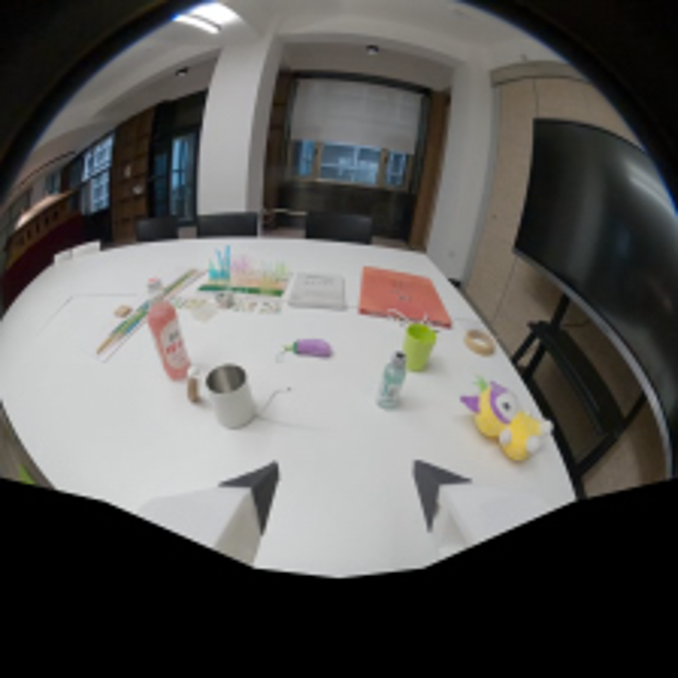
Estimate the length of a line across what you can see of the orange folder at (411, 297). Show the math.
True size ≈ 29.2 cm
Endpoints: (362, 289), (443, 303)
Size in the image = √((443 - 362)² + (303 - 289)²) = 82 px
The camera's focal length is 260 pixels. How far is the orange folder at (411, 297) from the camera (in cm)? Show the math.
Distance from the camera = focal length × true size / size in the image = 260 × 29.2 / 82 = 92.6 cm
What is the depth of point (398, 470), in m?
0.391
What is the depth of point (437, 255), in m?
3.116
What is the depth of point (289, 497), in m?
0.335
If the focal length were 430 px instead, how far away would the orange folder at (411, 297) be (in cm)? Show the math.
Distance from the camera = focal length × true size / size in the image = 430 × 29.2 / 82 = 153.1 cm
